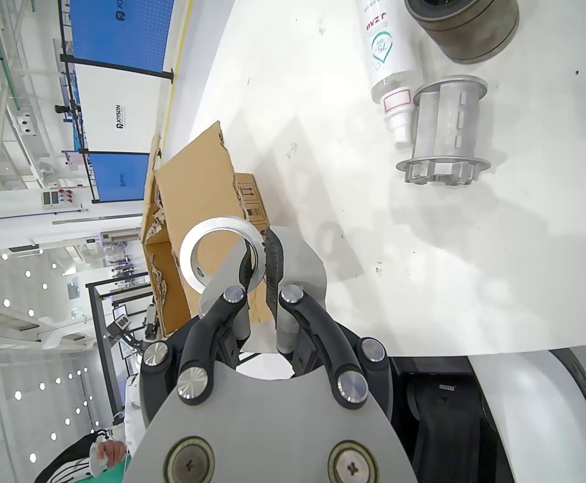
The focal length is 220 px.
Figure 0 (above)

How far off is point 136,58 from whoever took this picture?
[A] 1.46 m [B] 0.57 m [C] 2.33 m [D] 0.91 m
C
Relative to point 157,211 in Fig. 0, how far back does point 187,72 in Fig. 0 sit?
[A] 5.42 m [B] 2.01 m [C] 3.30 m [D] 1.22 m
B
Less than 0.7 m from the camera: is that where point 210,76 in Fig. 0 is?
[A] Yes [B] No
A
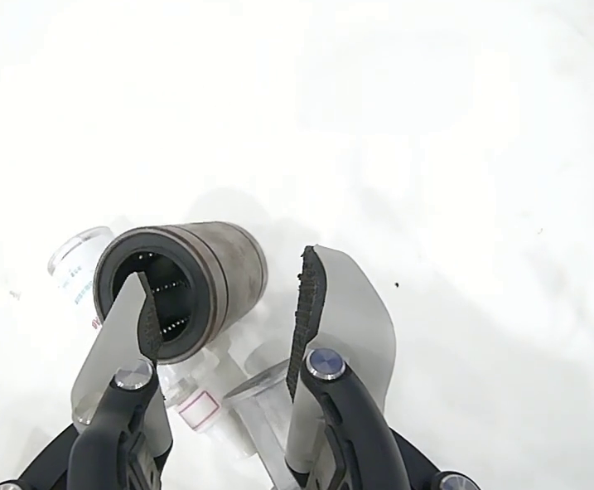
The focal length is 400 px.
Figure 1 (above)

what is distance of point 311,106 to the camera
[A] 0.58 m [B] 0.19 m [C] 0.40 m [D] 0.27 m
B
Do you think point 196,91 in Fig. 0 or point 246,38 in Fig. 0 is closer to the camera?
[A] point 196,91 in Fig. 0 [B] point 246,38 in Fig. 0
B
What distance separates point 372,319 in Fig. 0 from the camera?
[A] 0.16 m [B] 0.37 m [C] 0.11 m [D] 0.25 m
D
